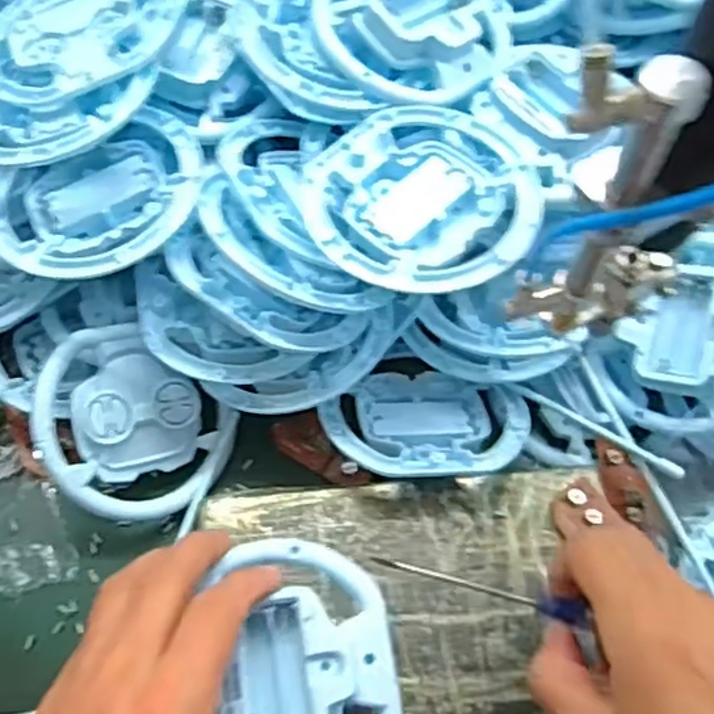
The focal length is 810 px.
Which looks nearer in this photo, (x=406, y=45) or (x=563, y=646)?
(x=563, y=646)

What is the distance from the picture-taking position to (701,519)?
1.365ft

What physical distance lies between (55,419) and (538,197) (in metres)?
0.26

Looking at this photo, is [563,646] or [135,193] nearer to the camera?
[563,646]

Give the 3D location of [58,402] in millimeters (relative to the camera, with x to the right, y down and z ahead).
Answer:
(-148, 22, 392)

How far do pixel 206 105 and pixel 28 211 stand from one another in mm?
107

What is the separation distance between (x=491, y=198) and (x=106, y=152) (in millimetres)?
193

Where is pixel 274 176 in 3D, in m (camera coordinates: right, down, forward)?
(-0.042, -0.090, 0.399)

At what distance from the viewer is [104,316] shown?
42.8 cm

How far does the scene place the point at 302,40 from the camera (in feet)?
1.34

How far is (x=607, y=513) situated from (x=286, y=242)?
20.5cm

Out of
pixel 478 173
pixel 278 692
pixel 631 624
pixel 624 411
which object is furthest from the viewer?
pixel 624 411

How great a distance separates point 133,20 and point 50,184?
0.09 meters

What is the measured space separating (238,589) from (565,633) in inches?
5.19

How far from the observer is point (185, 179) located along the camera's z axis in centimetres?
38.3

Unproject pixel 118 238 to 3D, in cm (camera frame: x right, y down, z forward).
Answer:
(-11.2, -5.6, 37.1)

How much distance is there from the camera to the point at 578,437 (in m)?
0.44

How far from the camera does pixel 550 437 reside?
1.465 feet

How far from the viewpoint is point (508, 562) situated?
0.40m

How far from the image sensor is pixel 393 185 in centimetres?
38.3

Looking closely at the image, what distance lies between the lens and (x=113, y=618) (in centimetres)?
29.4

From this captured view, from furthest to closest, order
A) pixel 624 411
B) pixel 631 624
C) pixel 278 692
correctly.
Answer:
1. pixel 624 411
2. pixel 278 692
3. pixel 631 624

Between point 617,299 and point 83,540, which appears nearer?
point 617,299
